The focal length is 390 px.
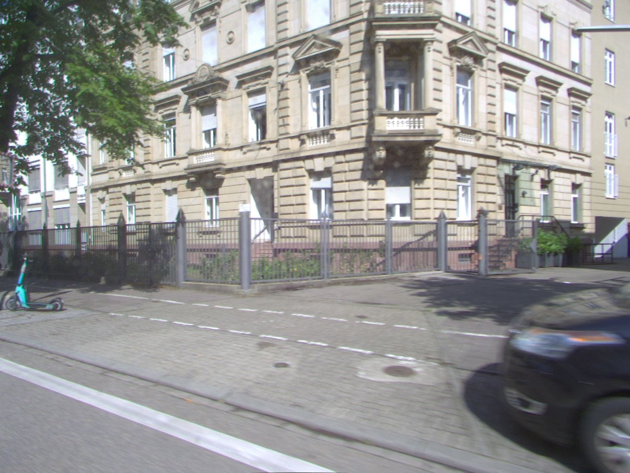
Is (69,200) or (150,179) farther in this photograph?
(69,200)

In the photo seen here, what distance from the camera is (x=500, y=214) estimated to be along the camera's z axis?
56.7 ft

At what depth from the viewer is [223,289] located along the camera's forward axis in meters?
10.4

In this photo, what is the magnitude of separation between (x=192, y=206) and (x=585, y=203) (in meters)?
20.7

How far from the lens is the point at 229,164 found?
59.3ft

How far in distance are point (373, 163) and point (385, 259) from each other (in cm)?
359

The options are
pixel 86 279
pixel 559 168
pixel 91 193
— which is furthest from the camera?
pixel 91 193

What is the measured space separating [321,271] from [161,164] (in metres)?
13.3

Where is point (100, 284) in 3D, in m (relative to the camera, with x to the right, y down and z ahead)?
(-7.19, 1.56, 12.65)

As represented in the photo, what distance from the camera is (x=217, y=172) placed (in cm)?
1813

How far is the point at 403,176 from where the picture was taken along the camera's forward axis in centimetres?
1498

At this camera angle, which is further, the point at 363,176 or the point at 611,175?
the point at 611,175

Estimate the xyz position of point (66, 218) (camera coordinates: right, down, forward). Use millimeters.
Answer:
(-16978, -1166, 25679)

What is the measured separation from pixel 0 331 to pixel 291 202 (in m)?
11.1

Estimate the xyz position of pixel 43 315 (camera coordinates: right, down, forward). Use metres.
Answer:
(-5.83, 1.62, 8.03)

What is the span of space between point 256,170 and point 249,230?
25.5ft

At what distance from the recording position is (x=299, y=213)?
16160 millimetres

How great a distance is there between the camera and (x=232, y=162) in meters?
18.2

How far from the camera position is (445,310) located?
7749 millimetres

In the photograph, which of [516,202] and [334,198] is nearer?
[334,198]

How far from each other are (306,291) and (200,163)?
11037 mm

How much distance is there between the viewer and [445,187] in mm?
15100

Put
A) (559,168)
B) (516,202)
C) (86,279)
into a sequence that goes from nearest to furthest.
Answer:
(86,279) → (516,202) → (559,168)
